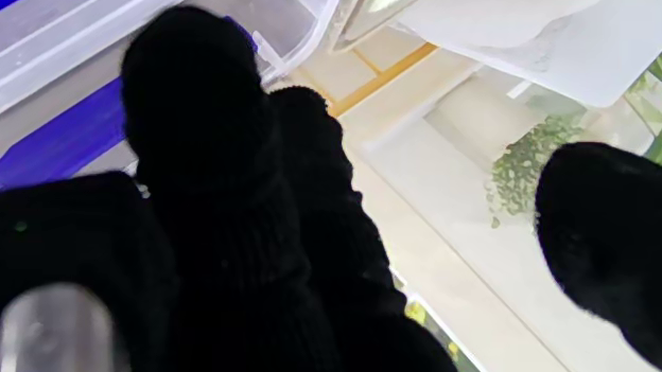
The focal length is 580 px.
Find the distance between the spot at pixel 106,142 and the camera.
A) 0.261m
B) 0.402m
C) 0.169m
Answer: A) 0.261m
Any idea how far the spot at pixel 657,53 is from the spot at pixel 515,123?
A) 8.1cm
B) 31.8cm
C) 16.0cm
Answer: C) 16.0cm
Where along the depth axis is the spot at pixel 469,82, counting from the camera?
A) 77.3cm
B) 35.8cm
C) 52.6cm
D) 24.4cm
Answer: C) 52.6cm
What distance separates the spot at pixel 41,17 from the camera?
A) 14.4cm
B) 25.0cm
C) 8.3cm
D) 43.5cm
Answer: A) 14.4cm
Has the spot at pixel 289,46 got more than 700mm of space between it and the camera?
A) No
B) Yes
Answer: A) No
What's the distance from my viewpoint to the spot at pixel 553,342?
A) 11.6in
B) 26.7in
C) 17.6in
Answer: C) 17.6in
